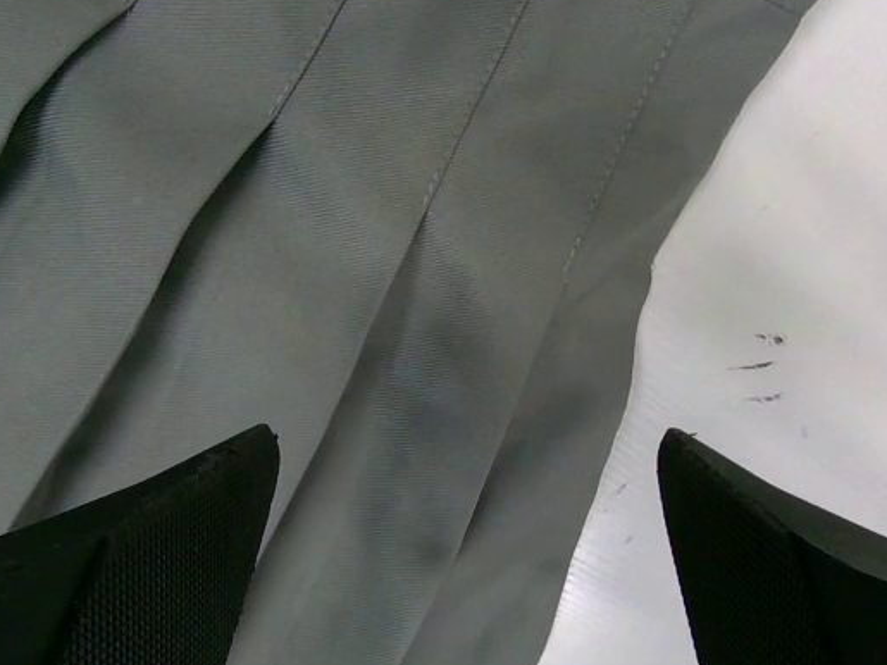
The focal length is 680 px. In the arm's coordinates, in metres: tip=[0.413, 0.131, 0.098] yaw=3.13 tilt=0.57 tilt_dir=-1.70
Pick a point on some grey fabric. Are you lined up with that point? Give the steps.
Grey fabric: at (348, 197)
Spot straight below the gripper: (458, 335)
Error right in the picture ~ -0.034 m
Error up in the picture ~ 0.047 m
Picture right, in the arm's axes = (cos(yaw), sin(yaw)) = (cos(3.13), sin(3.13)) = (-1.000, 0.012)
Picture up, in the arm's axes = (-sin(yaw), cos(yaw)) = (-0.012, -1.000)
Move = error right * picture right + error up * picture up = -0.034 * (-1.000, 0.012) + 0.047 * (-0.012, -1.000) = (0.033, -0.047) m
Goal = tip + move = (0.413, 0.131) + (0.033, -0.047) = (0.446, 0.084) m
Length of the move = sqrt(0.033**2 + (-0.047)**2) = 0.057 m
Lined up (within 0.02 m)? 0.057 >= 0.02, so no
